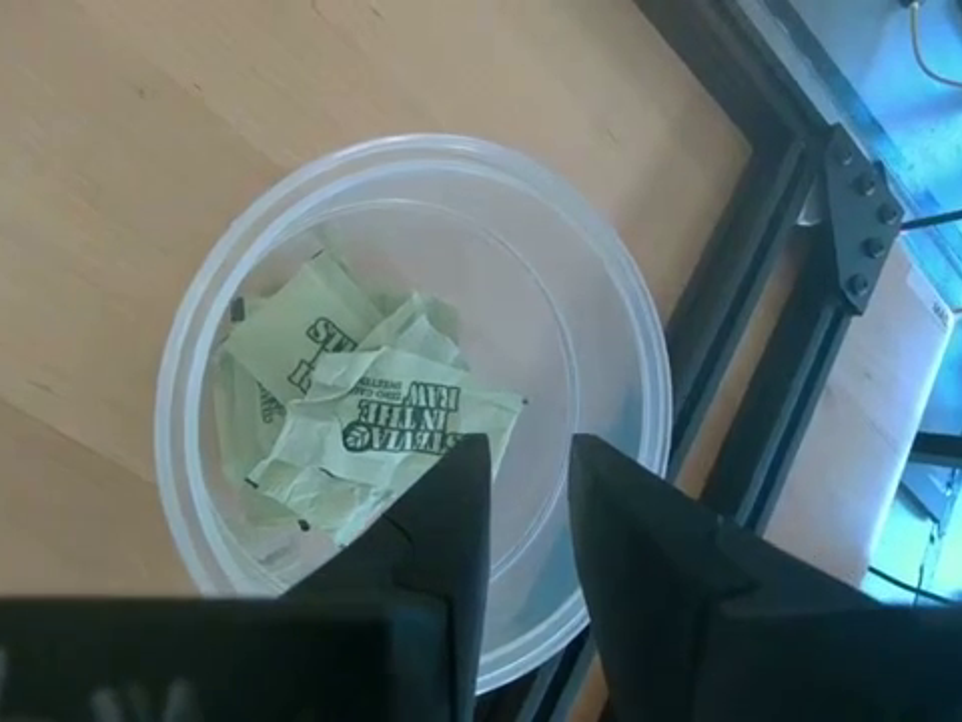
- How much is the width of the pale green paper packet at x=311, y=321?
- 0.019 metres.
